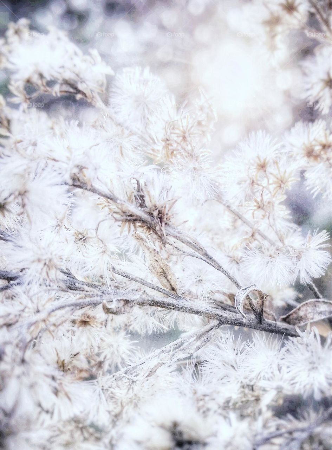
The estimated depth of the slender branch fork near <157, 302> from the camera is 3 inches.
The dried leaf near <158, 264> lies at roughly 3 inches from the camera.
